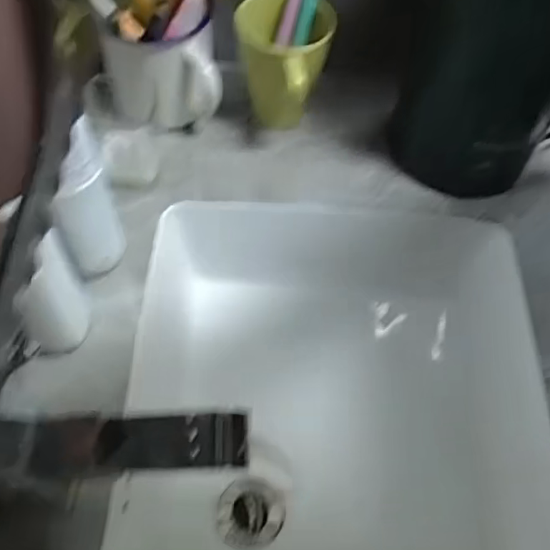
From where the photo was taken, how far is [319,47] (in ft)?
1.55

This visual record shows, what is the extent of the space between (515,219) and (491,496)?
259mm

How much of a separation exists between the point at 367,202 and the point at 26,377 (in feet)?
1.09

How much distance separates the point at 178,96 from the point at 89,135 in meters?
0.19

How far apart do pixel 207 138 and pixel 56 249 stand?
19.3cm

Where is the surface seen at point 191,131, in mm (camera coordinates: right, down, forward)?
(-84, -141, 548)

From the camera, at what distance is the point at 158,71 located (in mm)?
484

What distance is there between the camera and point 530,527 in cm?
45.4

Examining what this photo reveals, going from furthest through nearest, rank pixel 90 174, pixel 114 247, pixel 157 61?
pixel 157 61, pixel 114 247, pixel 90 174

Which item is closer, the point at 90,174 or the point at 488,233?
the point at 90,174

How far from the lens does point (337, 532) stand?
0.46 metres

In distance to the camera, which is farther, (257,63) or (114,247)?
(257,63)

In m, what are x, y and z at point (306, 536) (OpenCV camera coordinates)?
(0.028, 0.234, 0.457)

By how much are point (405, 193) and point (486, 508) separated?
0.30 m

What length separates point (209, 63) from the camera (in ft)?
1.60

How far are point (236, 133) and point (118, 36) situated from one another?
13.9 cm

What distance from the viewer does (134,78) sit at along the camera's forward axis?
0.49 metres

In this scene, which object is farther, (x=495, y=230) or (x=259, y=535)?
(x=495, y=230)

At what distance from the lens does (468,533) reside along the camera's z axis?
1.511 ft

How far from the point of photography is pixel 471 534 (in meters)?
0.46

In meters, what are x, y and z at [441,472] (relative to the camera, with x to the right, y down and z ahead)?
(0.156, 0.185, 0.485)

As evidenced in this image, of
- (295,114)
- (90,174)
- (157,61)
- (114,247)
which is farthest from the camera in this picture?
(295,114)

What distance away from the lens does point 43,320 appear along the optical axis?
0.40m
